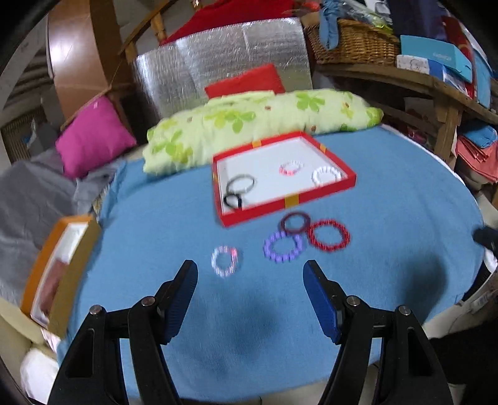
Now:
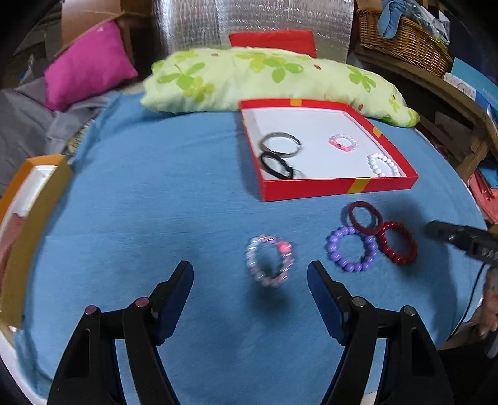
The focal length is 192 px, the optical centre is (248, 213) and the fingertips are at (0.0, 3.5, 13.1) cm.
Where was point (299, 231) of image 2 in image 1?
[246, 241]
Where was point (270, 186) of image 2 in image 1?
[224, 216]
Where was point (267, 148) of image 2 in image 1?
[230, 190]
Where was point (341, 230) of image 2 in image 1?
[275, 234]
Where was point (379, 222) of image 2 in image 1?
[307, 223]
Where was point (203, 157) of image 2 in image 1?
[189, 204]
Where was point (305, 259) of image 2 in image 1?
[248, 258]
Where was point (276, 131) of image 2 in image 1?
[238, 174]
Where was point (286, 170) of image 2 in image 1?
[238, 204]
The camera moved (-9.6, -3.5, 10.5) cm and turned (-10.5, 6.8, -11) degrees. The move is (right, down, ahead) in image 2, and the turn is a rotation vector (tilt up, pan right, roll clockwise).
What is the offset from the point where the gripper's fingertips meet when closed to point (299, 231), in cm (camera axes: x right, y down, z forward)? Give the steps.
In image 1: (246, 241)
Lens distortion: small
With the camera's turn undone = (246, 241) rotated by (10.5, -6.8, 11) degrees = (221, 203)
Parallax in x = 221 - 299 = -78 px
Pixels from centre = 221 - 248 = -27 px
Depth = (focal length * move right - pixels from centre * move ahead) / parallax = (192 * (-9.6) - (-27) * 10.5) / (-78) = (-1843.2 - (-283.5)) / (-78) = -1559.7 / (-78) = 20.0 cm
Right of the camera = (x - centre x) * depth / focal length = (299 - 248) * 20.0 / 192 = 5.3 cm
Down from the camera = (y - centre y) * depth / focal length = (231 - 213) * 20.0 / 192 = 1.9 cm
Offset = (right, down, depth) - fingertips = (5.3, 1.9, 20.0) - (0.0, 3.5, 13.1) = (5.3, -1.6, 6.9) cm
If I closed now, would that point be between the fingertips? no
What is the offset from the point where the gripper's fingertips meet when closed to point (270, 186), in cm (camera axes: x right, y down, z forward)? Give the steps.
In image 1: (224, 216)
Lens distortion: small
With the camera's turn undone = (224, 216) rotated by (10.5, -6.8, 11) degrees = (203, 173)
Parallax in x = 203 - 270 = -67 px
Pixels from centre = 203 - 248 = -45 px
Depth = (focal length * move right - pixels from centre * move ahead) / parallax = (192 * (-9.6) - (-45) * 10.5) / (-67) = (-1843.2 - (-472.5)) / (-67) = -1370.7 / (-67) = 20.5 cm
Right of the camera = (x - centre x) * depth / focal length = (270 - 248) * 20.5 / 192 = 2.3 cm
Down from the camera = (y - centre y) * depth / focal length = (186 - 213) * 20.5 / 192 = -2.9 cm
Offset = (right, down, depth) - fingertips = (2.3, -2.9, 20.5) - (0.0, 3.5, 13.1) = (2.3, -6.4, 7.4) cm
If I closed now, would that point be between the fingertips? no
